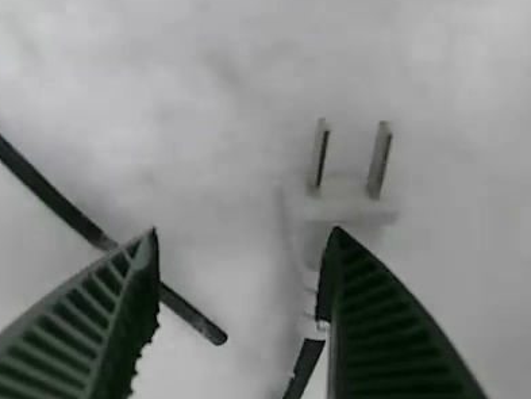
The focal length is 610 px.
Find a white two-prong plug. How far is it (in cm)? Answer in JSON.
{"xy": [323, 202], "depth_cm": 13.4}
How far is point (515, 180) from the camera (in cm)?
13.2
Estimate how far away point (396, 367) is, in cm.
9.0
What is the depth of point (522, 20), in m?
0.116
